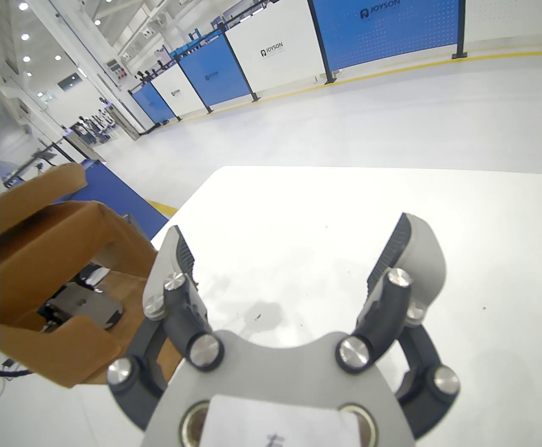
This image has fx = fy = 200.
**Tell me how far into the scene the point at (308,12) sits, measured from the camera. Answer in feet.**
7.7 feet

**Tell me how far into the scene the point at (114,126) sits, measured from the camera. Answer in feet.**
16.0 feet

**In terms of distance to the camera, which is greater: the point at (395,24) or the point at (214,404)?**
the point at (395,24)

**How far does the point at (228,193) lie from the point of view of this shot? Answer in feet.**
2.0 feet

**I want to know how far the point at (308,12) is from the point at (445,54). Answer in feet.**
5.4 feet

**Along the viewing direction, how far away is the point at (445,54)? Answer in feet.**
6.8 feet

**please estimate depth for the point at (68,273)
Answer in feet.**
0.3 feet

